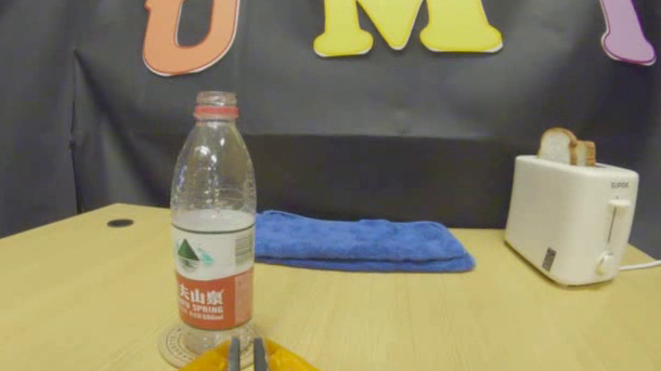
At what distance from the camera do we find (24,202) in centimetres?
73.0

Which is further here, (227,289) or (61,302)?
(61,302)

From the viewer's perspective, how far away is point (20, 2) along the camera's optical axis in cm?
64.5

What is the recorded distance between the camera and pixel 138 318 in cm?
30.3

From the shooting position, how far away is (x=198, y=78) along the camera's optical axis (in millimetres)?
730

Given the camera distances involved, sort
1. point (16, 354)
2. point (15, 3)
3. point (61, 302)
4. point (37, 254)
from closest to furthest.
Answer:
point (16, 354)
point (61, 302)
point (37, 254)
point (15, 3)

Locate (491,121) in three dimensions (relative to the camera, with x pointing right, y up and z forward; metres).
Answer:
(0.287, 0.128, 0.576)

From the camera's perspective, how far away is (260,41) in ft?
2.255

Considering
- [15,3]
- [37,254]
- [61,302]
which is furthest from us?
[15,3]

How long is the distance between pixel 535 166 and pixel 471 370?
34.8 centimetres

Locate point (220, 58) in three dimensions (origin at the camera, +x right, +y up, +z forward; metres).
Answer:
(-0.222, 0.320, 0.711)

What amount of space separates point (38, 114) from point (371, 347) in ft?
3.278

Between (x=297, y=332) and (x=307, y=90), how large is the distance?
515mm

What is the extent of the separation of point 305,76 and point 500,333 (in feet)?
1.928

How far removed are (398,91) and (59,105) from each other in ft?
2.833

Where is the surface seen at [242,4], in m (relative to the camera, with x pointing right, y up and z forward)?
(-0.165, 0.459, 0.684)

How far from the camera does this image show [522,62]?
528 millimetres

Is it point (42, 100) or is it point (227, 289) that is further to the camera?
point (42, 100)

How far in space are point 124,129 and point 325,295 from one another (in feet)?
2.403

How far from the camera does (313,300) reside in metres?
0.384

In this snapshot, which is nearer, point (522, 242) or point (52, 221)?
point (522, 242)

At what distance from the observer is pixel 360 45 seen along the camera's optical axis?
2.062 ft

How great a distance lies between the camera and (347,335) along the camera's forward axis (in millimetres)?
310
